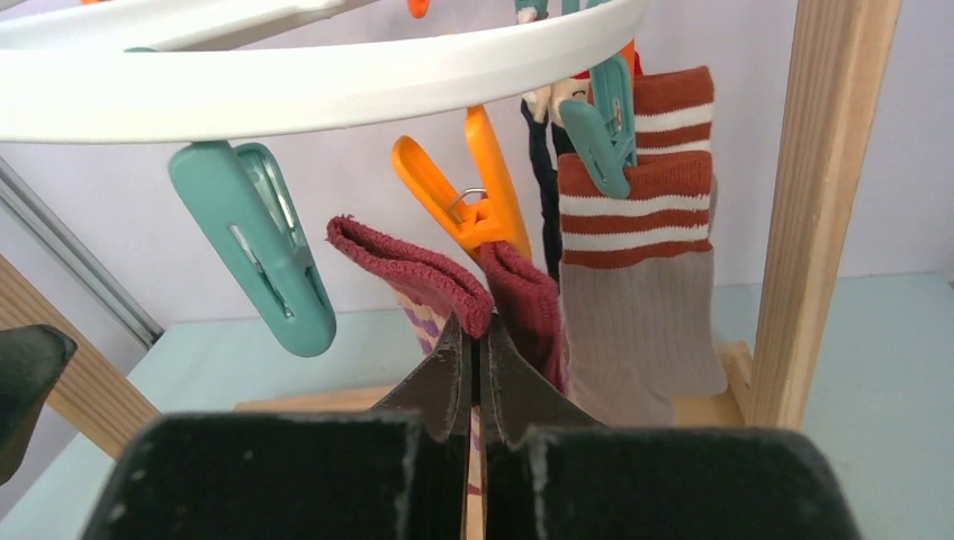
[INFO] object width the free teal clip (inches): 0.8
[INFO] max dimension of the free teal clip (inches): 2.3
